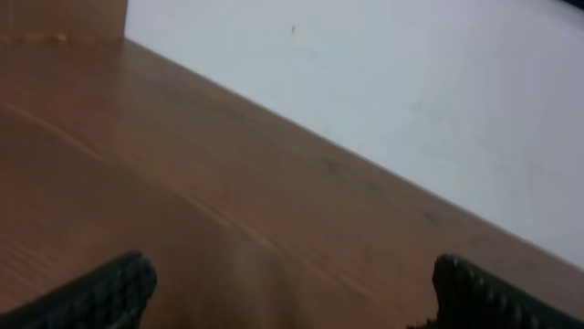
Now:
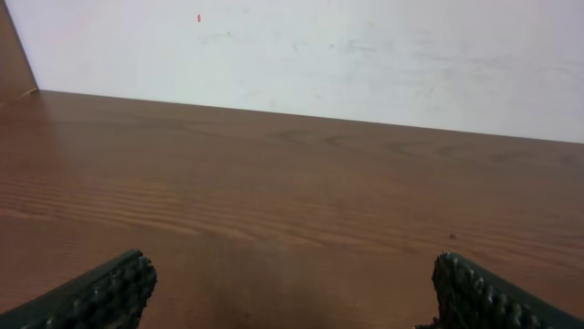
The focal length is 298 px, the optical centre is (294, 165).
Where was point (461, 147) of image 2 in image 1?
[489, 240]
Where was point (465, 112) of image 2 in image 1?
[503, 209]
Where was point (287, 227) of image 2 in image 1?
[313, 255]
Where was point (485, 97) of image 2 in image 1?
[529, 202]
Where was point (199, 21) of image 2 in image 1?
[292, 32]
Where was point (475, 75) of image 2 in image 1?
[527, 178]
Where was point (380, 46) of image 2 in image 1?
[447, 117]
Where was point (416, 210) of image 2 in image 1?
hidden
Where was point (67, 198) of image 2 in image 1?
[126, 149]
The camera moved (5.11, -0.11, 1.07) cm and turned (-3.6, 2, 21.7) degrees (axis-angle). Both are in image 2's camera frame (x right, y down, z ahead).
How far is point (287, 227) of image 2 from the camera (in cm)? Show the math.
In image 1: (313, 255)
Lens distortion: small
Corrected for the turn = (313, 255) rotated by (3.6, -2, -21.7) degrees = (330, 224)
Disparity in x = 330 − 287 = 43 px
Pixels from centre = 330 − 294 = 36 px
Depth = (focal length × move right − pixels from centre × move ahead) / disparity = (298 × 5.11 − 36 × 1.07) / 43 = (1522.78 − 38.52) / 43 = 1484.26 / 43 = 34.5 cm
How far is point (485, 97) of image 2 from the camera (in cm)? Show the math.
In image 1: (529, 202)
Lens distortion: small
Corrected for the turn = (529, 202) rotated by (3.6, -2, -21.7) degrees = (507, 98)
Disparity in x = 507 − 485 = 22 px
Pixels from centre = 507 − 294 = 213 px
Depth = (focal length × move right − pixels from centre × move ahead) / disparity = (298 × 5.11 − 213 × 1.07) / 22 = (1522.78 − 227.91) / 22 = 1294.87 / 22 = 58.9 cm
